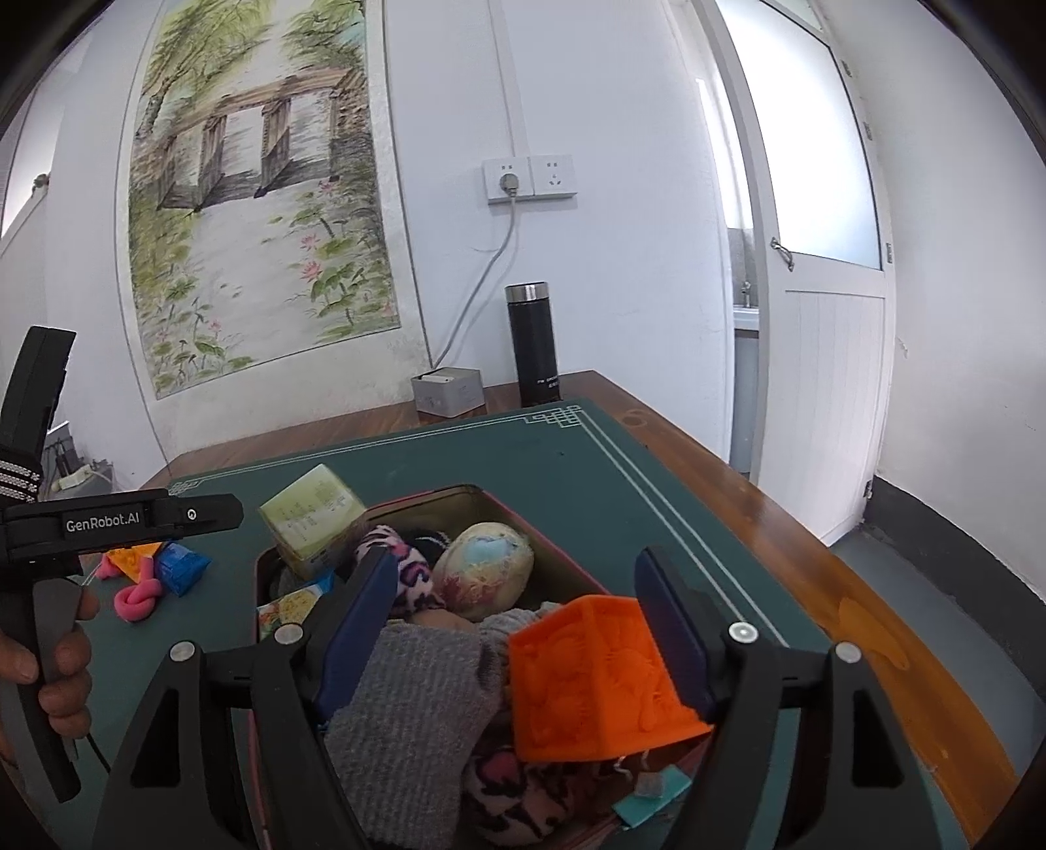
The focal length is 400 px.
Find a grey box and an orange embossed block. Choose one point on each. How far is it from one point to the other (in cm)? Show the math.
Grey box: pixel (448, 391), depth ≈ 62.4 cm
Orange embossed block: pixel (593, 692), depth ≈ 9.8 cm
Difference in the image plane ≈ 20.2 cm
Depth difference = 62.4 − 9.8 = 52.6 cm
Distance = √(difference in the image plane² + depth difference²) = √(20.2² + 52.6²) = 56.3 cm
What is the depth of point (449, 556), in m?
0.234
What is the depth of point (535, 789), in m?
0.105
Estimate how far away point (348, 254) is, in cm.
65.1
